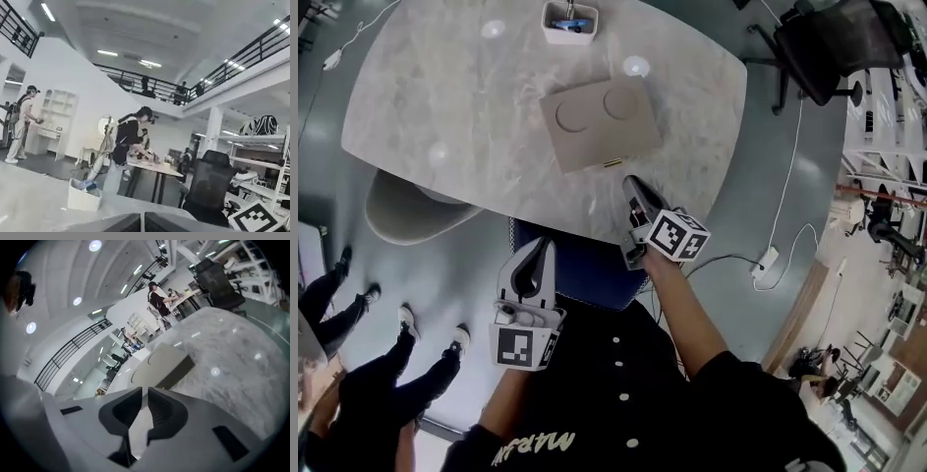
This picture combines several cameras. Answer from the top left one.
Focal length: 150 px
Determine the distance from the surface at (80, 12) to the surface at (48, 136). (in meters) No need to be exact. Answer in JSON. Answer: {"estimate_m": 5.53}
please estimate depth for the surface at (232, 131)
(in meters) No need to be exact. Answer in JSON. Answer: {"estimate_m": 5.26}
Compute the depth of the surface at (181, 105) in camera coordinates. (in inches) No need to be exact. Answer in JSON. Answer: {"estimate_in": 234}
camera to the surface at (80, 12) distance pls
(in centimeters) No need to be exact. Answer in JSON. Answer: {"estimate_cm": 569}
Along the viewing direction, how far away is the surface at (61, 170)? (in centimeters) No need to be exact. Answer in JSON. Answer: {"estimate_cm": 287}
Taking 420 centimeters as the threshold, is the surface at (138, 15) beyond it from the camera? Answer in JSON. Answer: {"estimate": true}
